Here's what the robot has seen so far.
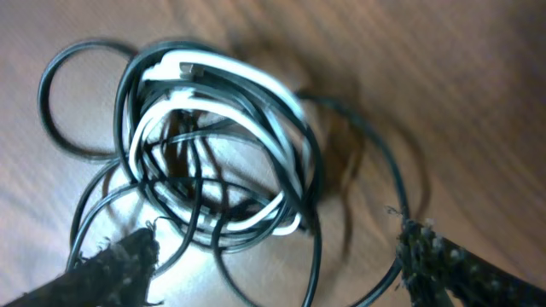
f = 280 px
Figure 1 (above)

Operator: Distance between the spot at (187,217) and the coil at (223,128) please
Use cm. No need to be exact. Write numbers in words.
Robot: six centimetres
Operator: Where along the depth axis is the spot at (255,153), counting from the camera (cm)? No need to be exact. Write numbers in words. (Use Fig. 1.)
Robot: eighteen centimetres
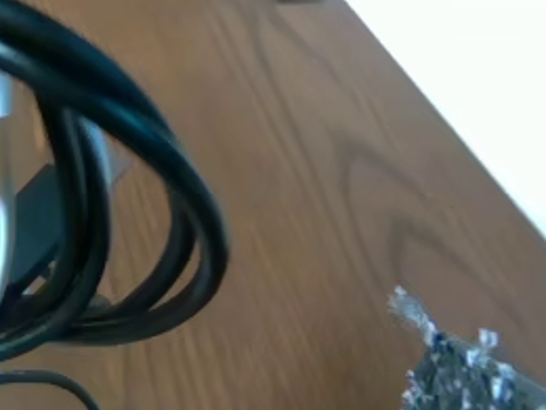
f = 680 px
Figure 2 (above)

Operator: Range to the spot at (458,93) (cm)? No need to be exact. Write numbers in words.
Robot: sixty-three centimetres
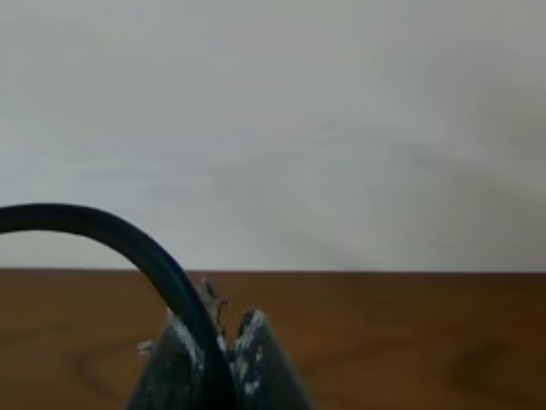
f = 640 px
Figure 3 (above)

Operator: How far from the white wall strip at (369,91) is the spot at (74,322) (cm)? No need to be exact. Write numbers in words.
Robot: thirty-eight centimetres
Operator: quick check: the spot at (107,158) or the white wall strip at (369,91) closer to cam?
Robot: the white wall strip at (369,91)
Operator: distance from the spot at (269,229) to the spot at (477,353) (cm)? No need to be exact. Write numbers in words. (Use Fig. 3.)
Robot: nineteen centimetres
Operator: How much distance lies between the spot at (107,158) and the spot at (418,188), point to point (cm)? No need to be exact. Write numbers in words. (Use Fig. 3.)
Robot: twenty-five centimetres
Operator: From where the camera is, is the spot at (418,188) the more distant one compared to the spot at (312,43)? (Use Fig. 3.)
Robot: yes
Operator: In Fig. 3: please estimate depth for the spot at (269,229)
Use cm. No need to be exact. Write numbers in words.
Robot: fifty-seven centimetres
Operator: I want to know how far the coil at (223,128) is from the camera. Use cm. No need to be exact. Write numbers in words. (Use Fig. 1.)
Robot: eighteen centimetres
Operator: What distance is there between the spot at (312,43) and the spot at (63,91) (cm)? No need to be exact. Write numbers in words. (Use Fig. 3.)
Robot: twenty centimetres
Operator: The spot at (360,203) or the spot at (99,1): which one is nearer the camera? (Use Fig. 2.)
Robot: the spot at (360,203)
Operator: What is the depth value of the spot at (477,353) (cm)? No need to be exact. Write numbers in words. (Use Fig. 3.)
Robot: fifty-four centimetres
